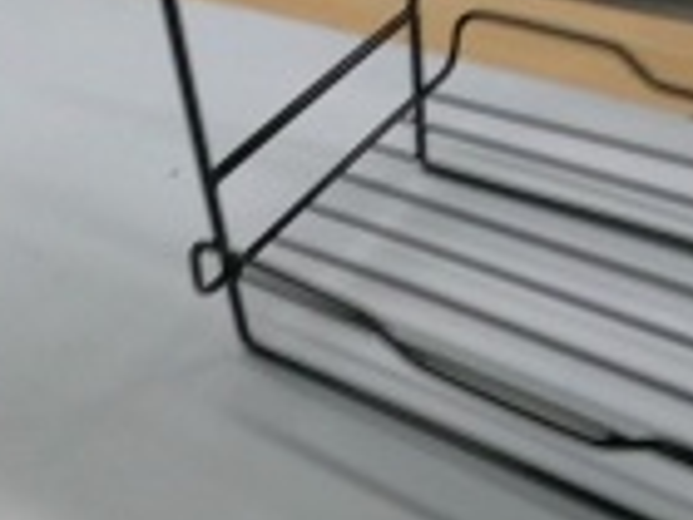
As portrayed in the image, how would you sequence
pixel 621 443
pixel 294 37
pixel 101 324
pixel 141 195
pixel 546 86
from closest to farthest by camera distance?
pixel 621 443 < pixel 101 324 < pixel 141 195 < pixel 546 86 < pixel 294 37

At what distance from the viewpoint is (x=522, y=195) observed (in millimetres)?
381

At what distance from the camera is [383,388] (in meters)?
0.318

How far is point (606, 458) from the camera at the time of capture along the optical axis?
0.959 feet

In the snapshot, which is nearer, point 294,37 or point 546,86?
point 546,86

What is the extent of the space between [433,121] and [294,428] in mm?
158

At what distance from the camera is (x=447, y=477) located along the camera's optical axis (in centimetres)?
29.1

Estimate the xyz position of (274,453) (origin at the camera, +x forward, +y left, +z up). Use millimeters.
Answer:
(302, 21, -55)

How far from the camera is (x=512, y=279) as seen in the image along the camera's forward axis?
35.0 centimetres

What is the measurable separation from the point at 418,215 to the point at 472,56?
0.449ft

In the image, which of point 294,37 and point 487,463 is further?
point 294,37

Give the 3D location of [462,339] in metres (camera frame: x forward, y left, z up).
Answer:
(0.331, -0.035, -0.024)

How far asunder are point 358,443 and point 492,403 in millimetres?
40

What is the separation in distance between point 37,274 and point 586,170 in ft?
0.644

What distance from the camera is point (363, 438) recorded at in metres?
0.304

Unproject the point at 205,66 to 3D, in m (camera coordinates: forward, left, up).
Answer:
(0.467, 0.061, 0.083)

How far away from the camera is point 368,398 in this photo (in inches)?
12.31

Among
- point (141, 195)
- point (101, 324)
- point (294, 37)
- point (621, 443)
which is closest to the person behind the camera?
point (621, 443)

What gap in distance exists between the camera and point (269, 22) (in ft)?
1.612

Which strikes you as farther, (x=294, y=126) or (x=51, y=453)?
(x=294, y=126)

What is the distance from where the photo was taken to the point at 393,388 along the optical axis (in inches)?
12.51

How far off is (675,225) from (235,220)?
148 mm

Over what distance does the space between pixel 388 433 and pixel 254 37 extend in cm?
23.7
